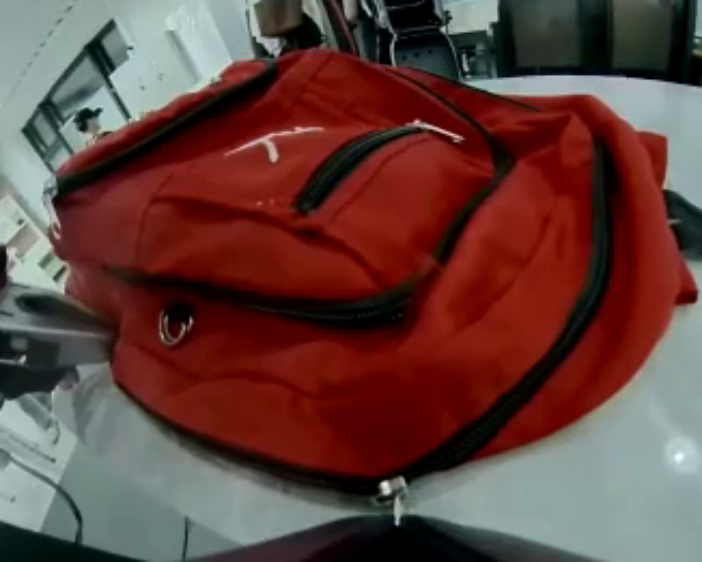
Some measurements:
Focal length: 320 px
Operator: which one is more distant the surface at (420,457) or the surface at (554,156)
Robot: the surface at (554,156)
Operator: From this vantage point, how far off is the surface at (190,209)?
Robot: 0.178 m
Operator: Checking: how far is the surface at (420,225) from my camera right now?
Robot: 0.156 m
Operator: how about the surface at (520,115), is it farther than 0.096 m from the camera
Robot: yes
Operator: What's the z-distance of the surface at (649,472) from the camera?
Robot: 0.073 m
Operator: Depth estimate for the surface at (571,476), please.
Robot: 0.085 m
